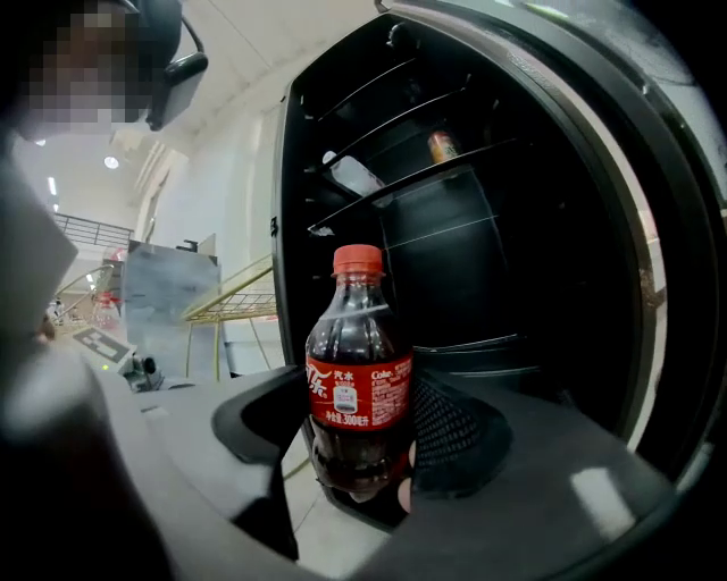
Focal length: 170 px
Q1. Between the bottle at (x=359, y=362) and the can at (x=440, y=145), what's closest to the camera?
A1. bottle

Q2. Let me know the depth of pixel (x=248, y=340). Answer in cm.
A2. 79.3

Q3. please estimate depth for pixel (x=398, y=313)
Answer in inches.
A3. 17.4

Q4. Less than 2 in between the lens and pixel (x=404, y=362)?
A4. no

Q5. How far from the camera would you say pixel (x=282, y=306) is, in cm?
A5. 21.9

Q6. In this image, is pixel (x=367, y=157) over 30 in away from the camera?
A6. no

